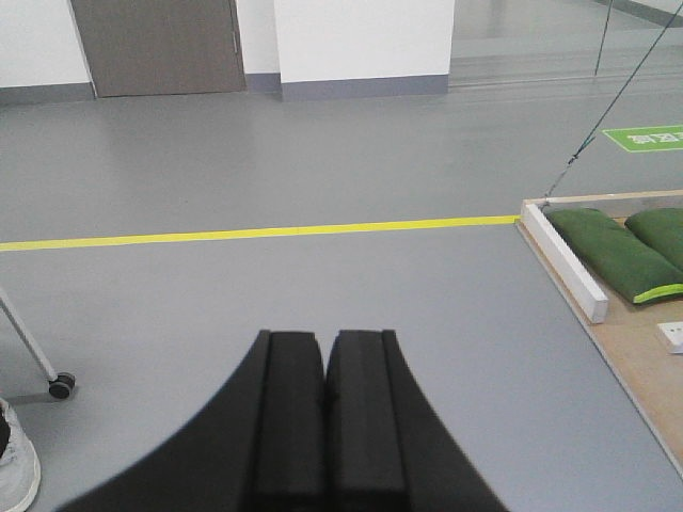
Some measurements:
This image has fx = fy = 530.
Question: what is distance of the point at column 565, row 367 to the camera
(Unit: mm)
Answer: Approximately 1263 millimeters

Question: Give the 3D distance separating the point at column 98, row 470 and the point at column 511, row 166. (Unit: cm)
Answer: Approximately 183.4 centimeters

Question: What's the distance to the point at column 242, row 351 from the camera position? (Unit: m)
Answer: Approximately 1.366 meters

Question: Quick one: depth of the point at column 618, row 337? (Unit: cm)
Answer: Approximately 131.5 centimeters

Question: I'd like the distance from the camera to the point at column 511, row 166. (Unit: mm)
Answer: Approximately 2209 millimeters

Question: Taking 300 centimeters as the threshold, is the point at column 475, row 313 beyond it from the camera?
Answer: No

